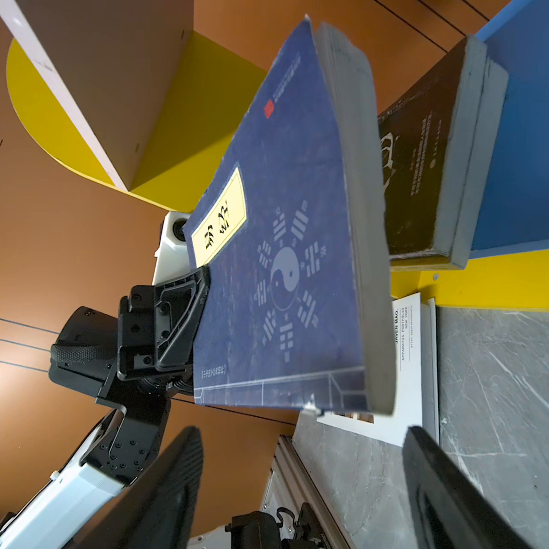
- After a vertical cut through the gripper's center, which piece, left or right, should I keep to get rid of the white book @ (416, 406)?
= left
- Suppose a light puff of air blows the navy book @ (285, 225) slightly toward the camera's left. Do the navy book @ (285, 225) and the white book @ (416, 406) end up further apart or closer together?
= further apart
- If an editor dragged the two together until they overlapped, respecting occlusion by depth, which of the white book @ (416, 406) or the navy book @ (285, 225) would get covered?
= the white book
